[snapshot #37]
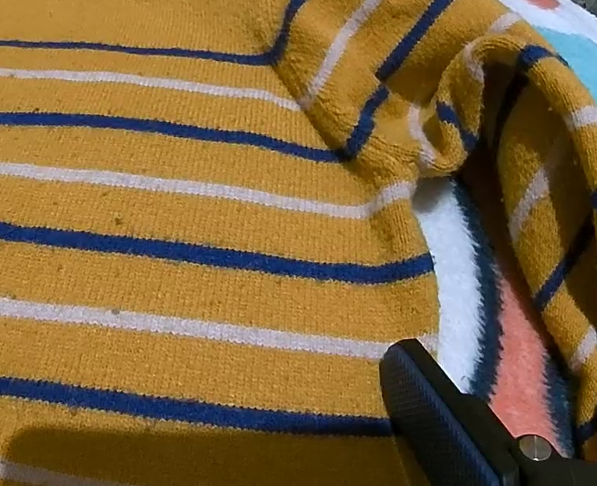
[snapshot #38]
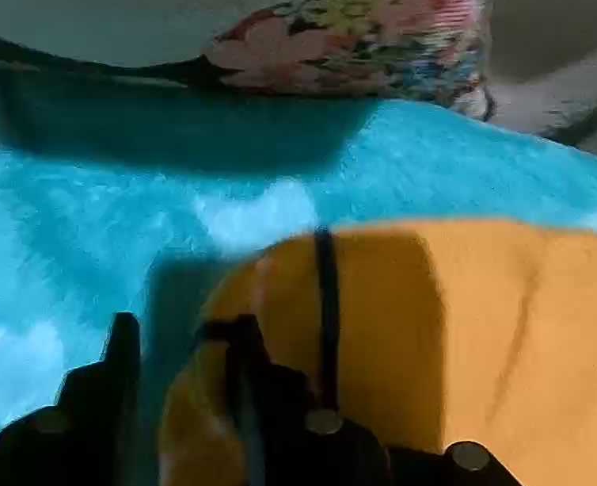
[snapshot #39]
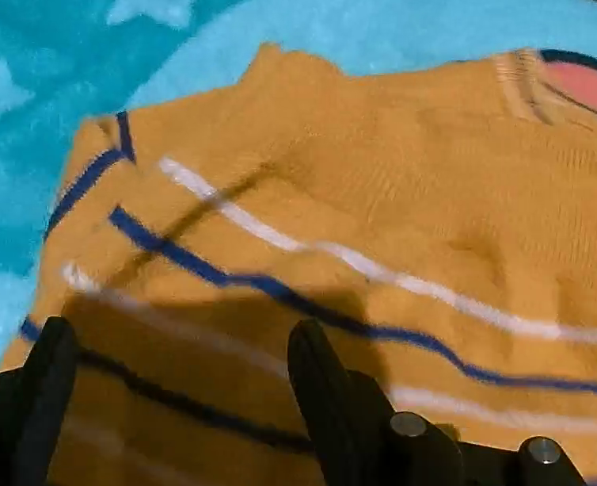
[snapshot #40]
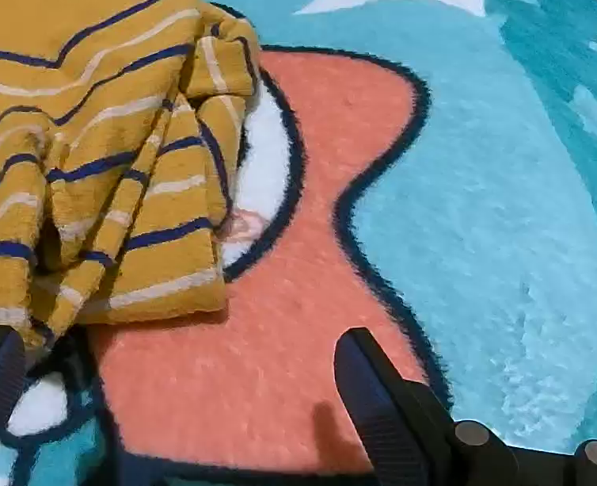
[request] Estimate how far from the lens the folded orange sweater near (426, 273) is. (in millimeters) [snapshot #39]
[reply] 155 mm
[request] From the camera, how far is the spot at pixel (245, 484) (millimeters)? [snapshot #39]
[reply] 134 mm
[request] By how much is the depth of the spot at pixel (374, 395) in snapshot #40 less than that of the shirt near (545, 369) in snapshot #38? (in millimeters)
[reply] 41 mm
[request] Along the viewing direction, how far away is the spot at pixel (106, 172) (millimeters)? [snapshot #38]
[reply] 186 mm
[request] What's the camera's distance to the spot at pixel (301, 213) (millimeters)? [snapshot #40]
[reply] 239 mm
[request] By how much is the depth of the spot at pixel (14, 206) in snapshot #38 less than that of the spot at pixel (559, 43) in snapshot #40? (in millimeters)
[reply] 163 mm
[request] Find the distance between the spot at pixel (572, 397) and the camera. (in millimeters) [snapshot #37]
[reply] 133 mm
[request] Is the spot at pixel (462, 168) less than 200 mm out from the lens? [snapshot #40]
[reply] nope
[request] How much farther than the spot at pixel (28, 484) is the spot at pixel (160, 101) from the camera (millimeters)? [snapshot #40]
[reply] 44 mm
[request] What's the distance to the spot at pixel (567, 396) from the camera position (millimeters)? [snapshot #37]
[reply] 132 mm
